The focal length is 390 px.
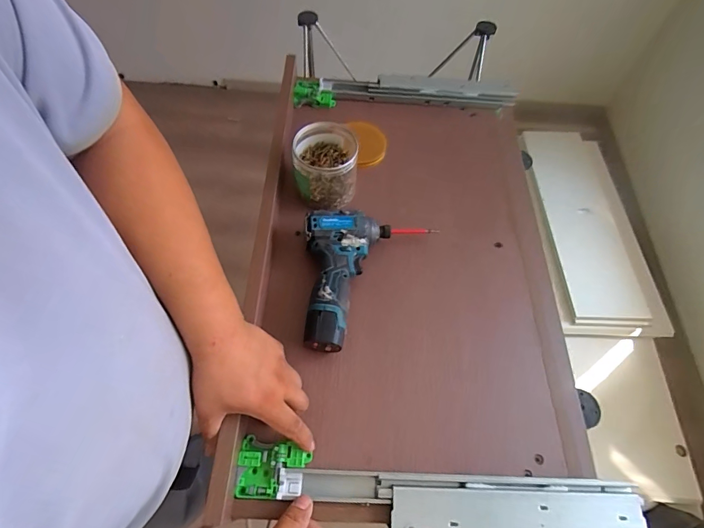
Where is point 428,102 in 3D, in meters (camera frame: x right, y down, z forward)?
(0.159, -0.335, 0.813)

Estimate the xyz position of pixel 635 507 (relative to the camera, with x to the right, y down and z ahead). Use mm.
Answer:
(317, 272, 439)

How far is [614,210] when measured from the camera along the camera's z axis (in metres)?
1.57

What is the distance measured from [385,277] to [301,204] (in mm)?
184

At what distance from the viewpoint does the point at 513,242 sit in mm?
649

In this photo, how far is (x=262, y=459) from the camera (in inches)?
17.31

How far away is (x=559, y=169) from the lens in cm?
165.6

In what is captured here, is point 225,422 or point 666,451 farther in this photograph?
point 666,451

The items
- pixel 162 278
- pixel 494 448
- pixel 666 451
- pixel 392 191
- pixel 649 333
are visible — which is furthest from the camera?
pixel 649 333

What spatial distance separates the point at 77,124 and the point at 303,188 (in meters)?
0.33

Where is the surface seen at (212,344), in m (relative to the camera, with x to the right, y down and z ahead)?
(-0.142, 0.081, 0.398)

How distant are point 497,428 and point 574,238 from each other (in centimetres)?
149.3

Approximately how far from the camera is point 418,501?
1.392 feet

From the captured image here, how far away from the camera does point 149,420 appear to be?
338 mm

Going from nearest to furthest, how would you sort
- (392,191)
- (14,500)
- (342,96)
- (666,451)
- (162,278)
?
1. (14,500)
2. (162,278)
3. (342,96)
4. (392,191)
5. (666,451)

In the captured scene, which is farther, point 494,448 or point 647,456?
point 647,456

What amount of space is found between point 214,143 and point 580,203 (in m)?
1.78

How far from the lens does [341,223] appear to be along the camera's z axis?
562 millimetres

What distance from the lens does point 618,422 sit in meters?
1.52

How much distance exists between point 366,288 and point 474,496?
0.32 m

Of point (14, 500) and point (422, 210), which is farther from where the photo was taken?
point (422, 210)

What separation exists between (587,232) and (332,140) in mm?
1487

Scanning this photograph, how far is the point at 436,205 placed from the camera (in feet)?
2.99
